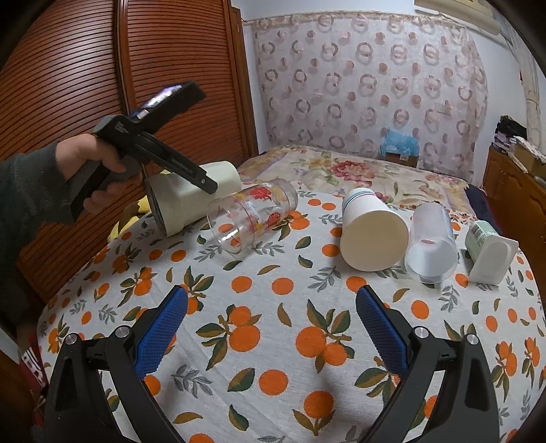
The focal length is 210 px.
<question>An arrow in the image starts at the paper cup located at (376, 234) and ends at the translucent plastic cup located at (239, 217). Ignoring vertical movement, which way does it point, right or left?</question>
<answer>left</answer>
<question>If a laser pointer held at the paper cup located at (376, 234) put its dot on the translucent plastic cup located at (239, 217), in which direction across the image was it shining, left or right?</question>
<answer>left</answer>
